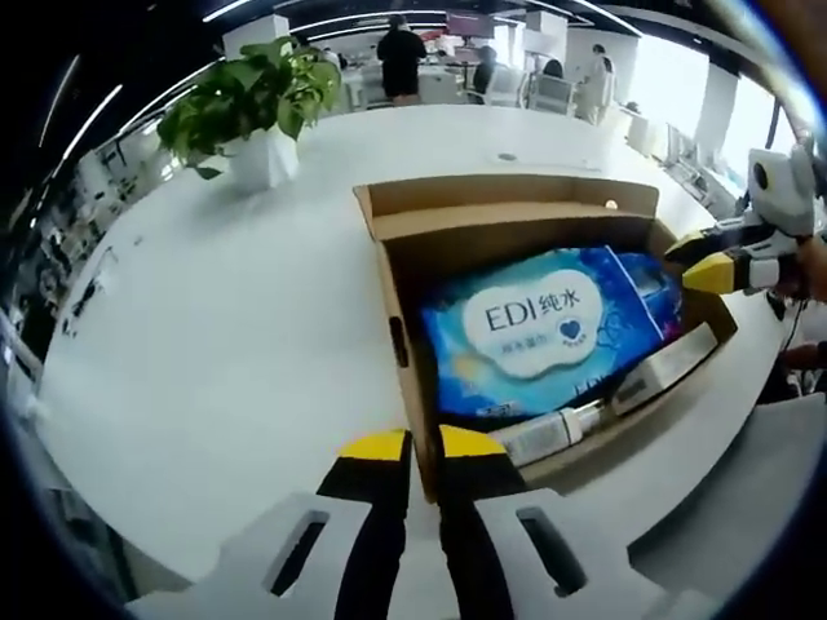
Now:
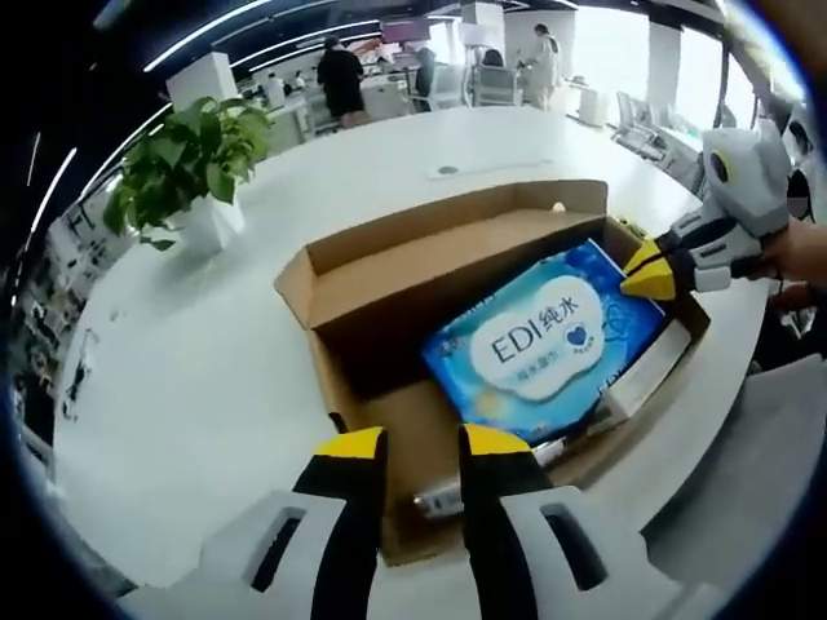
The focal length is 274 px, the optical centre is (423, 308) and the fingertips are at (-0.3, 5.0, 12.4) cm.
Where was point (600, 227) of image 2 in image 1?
[645, 230]
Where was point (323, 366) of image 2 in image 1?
[388, 273]
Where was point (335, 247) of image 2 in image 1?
[397, 193]
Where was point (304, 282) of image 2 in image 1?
[372, 211]
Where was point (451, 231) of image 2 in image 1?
[507, 204]
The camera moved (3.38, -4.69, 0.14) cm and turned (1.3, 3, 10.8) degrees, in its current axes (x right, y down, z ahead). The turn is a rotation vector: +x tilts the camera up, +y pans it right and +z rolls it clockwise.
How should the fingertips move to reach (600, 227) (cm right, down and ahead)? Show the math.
Match in image 1: (645, 230)
Lens distortion: too large to triangulate
Depth ~ 22.7 cm
Right of the camera ~ 17.9 cm
Down from the camera ~ -8.1 cm
Offset = (right, down, depth) - fingertips = (17.9, -8.1, 22.7) - (-0.3, 5.0, 12.4) = (18.2, -13.1, 10.3) cm
Between the fingers? no
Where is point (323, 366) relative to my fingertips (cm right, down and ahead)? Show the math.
Match in image 1: (388, 273)
Lens distortion: small
Corrected for the turn = (388, 273) rotated by (-1.3, -3, -10.8) degrees = (368, 288)
Parallax in y = 288 - 366 = -78 px
Pixels from centre = 288 - 308 = -20 px
Depth = (focal length * move down - pixels from centre * move ahead) / parallax = (274 * (-4.69) - (-20) * 0.14) / (-78) = (-1285.06 - (-2.8)) / (-78) = -1282.26 / (-78) = 16.4 cm
Right of the camera ~ -6.4 cm
Down from the camera ~ 3.7 cm
Offset = (right, down, depth) - fingertips = (-6.4, 3.7, 16.4) - (-0.3, 5.0, 12.4) = (-6.1, -1.3, 4.0) cm
Between the fingers? no
